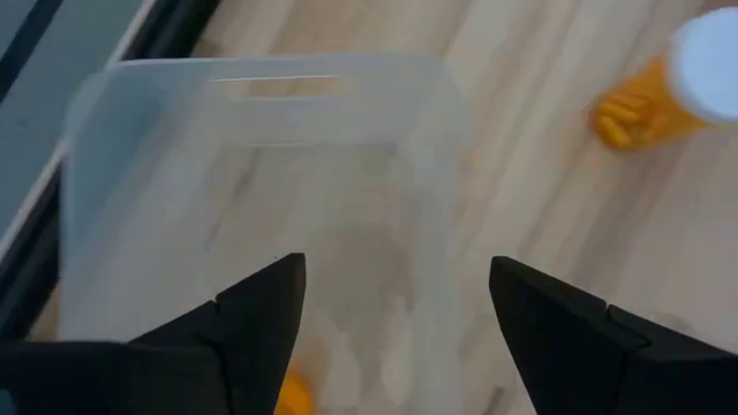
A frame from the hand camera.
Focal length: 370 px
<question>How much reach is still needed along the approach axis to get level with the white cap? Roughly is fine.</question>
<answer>6 centimetres.</answer>
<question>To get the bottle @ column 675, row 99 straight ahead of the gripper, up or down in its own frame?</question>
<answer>Up.</answer>
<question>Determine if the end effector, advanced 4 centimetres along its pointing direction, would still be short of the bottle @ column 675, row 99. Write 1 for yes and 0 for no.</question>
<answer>1</answer>
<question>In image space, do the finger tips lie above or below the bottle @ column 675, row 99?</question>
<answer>Below.</answer>
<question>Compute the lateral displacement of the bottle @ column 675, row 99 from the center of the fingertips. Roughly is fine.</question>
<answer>Right: 11 centimetres.</answer>
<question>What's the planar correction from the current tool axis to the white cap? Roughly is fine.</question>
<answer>Right: 12 centimetres, up: 6 centimetres.</answer>
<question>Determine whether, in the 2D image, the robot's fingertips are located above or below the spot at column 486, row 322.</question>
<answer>Above.</answer>
